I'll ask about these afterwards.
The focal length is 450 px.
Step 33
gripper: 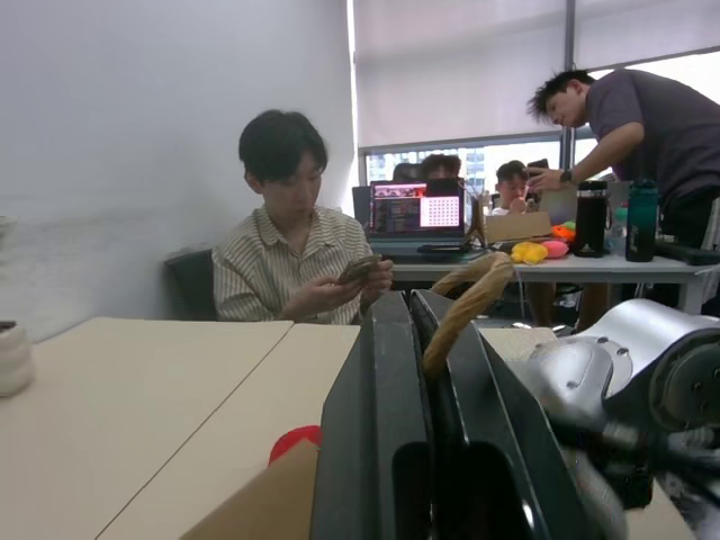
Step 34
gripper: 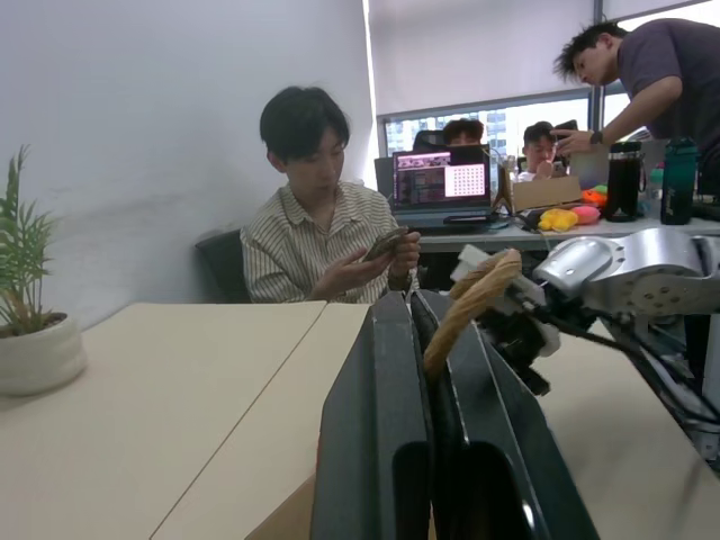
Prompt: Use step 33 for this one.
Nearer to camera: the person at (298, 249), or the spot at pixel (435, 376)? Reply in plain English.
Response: The spot at pixel (435, 376) is the nearer one.

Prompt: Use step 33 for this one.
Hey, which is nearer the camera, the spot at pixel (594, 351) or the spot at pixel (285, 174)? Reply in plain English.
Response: Pretty sure it's the spot at pixel (594, 351).

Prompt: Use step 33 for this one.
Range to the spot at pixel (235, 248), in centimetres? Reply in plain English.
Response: I'd estimate 101.8 centimeters.

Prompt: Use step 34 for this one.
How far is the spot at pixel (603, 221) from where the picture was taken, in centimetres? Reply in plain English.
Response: 117.9 centimeters from the camera.

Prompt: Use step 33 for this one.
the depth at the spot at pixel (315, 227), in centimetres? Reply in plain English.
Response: Maybe 108.9 centimeters.

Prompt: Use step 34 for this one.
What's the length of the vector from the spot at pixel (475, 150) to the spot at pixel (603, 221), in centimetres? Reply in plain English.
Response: Estimated: 41.1 centimeters.

